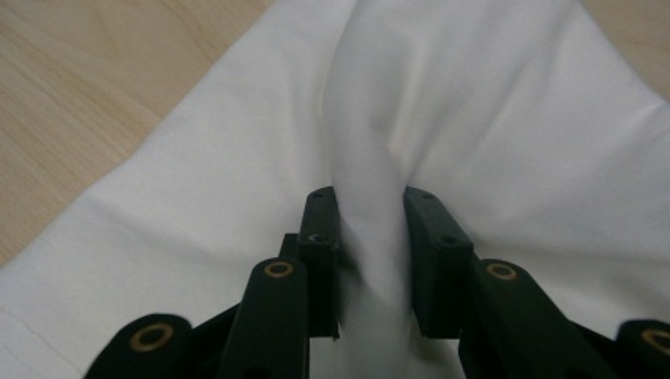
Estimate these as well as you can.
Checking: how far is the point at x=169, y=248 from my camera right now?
I'd say 0.121 m.
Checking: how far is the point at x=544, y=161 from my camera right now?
I'd say 0.122 m.
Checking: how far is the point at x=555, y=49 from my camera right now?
I'd say 0.130 m.
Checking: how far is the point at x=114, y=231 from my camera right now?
I'd say 0.123 m.
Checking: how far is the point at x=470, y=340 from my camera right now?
I'd say 0.069 m.
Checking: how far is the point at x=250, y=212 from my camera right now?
I'd say 0.123 m.
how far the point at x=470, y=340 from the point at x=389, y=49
Estimated: 0.080 m.
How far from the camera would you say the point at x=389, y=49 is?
I'd estimate 0.102 m.
